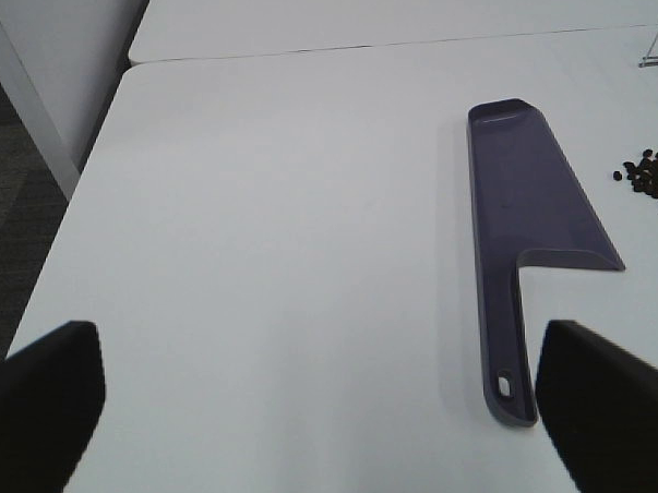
the spot at pixel (108, 131) observed depth (inches):
23.1
camera range to the spot at pixel (165, 465) (inches):
14.6
straight-line distance the spot at pixel (582, 403) to the spot at pixel (452, 122) (inches):
19.5
the spot at pixel (108, 131) distance from the spot at pixel (165, 465) (inches):
14.6
closest to lens, the spot at pixel (582, 403) or the spot at pixel (506, 56):
spot at pixel (582, 403)
sensor-to-spot at pixel (360, 337) distance (inches):
16.6
